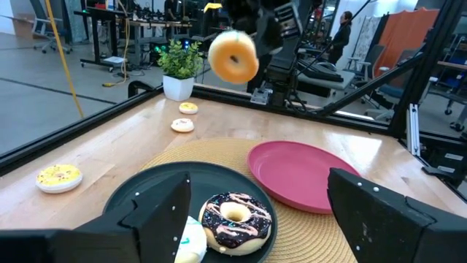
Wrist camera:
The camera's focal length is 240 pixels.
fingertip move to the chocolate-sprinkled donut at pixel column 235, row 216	Left 11 mm; down 126 mm; forward 125 mm.
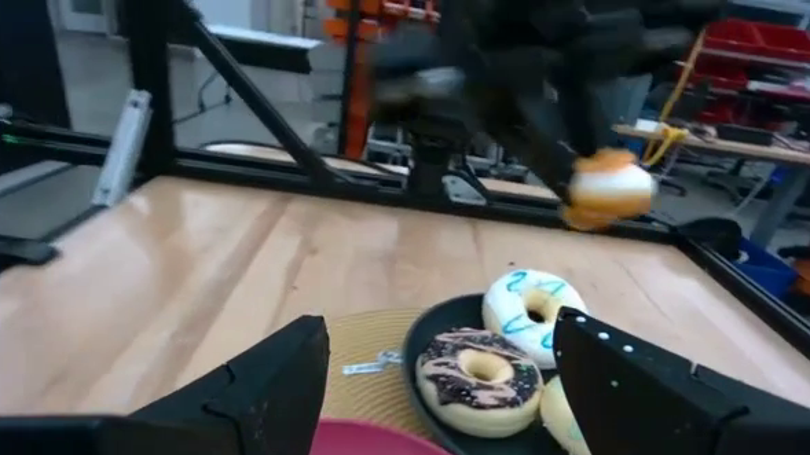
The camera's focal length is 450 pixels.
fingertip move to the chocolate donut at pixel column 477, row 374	Right 40 mm; down 125 mm; forward 152 mm.
